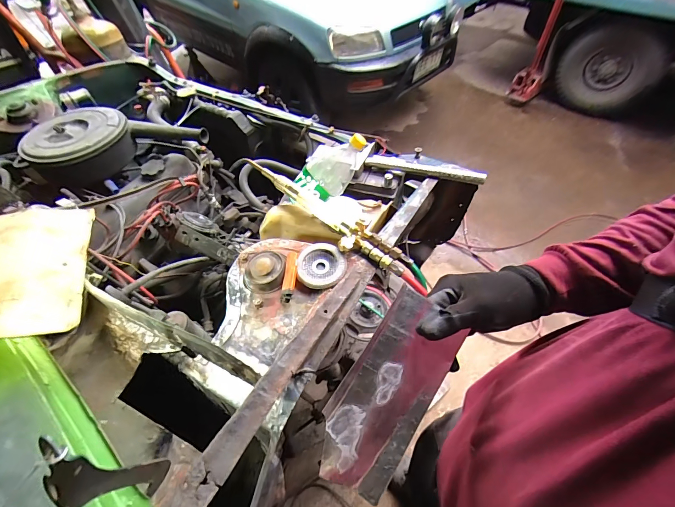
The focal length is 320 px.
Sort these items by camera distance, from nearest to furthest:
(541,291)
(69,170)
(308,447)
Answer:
(541,291)
(69,170)
(308,447)

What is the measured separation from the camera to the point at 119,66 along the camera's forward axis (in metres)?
1.06

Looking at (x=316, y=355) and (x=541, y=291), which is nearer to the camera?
(x=541, y=291)

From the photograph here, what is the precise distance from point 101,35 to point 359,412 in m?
2.06

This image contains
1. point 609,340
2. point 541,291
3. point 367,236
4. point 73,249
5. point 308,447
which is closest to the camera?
point 609,340

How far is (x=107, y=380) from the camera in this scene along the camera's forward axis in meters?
0.48

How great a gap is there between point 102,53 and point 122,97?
0.66 meters

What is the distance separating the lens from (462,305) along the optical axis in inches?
14.04

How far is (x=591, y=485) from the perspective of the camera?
0.715ft

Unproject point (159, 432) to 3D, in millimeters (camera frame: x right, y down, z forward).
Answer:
(-252, 253, 445)

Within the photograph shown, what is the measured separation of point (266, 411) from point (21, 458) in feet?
0.75

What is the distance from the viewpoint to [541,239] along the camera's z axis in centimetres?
214.7

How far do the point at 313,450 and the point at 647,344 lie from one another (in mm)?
1236

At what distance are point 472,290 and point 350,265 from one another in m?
0.21

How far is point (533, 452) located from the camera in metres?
0.27

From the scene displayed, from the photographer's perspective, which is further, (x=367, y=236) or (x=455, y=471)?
(x=367, y=236)

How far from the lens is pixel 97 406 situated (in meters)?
0.46

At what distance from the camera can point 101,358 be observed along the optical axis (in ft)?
1.64

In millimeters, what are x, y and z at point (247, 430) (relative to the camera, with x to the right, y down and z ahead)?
(-103, 202, 360)

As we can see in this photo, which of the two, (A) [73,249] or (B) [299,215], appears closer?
(A) [73,249]

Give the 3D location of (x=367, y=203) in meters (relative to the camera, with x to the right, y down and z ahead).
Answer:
(0.059, -0.099, 0.635)

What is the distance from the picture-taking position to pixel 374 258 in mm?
522

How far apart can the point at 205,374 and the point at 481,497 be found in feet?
1.23
